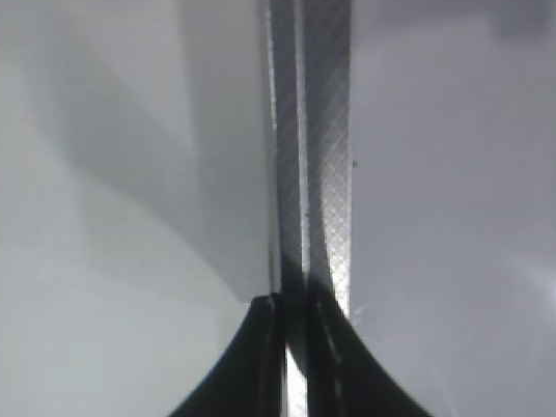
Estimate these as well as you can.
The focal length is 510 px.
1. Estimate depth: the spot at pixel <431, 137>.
Seen from the camera, the spot at pixel <431, 137> lies at a depth of 0.131 m.
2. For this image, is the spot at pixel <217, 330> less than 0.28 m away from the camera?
Yes.
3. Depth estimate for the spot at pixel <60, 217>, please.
The range from the camera to the spot at pixel <60, 217> is 0.129 m.
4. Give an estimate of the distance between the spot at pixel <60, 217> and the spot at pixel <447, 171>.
Measured point to point, the spot at pixel <60, 217> and the spot at pixel <447, 171> are 0.100 m apart.
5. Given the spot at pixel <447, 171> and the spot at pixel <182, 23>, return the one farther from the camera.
Out of the spot at pixel <447, 171> and the spot at pixel <182, 23>, the one further from the camera is the spot at pixel <447, 171>.
